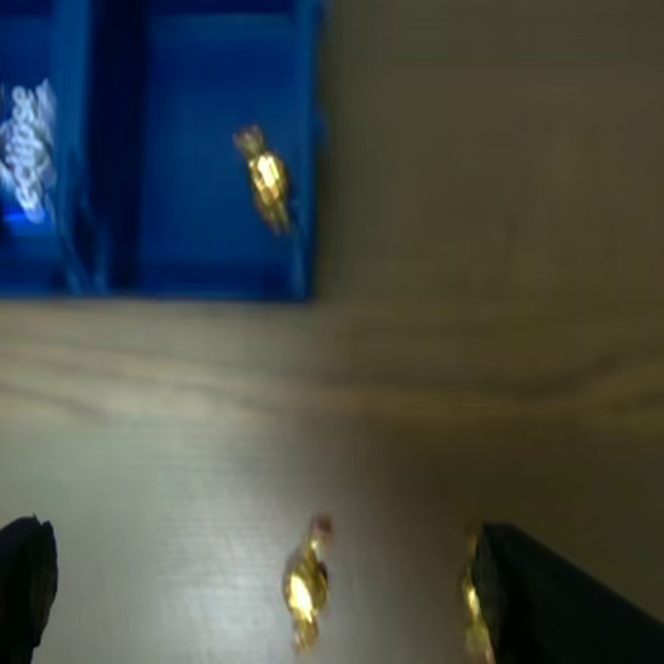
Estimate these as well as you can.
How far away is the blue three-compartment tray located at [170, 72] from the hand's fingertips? Around 28.7 centimeters to the blue three-compartment tray.
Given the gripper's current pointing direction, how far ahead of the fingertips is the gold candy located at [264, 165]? The gold candy located at [264, 165]: 23.5 centimeters.
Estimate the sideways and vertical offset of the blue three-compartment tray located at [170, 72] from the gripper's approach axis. The gripper should go 6.0 centimeters to the left and 4.6 centimeters up.
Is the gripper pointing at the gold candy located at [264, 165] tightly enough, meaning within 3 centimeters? yes
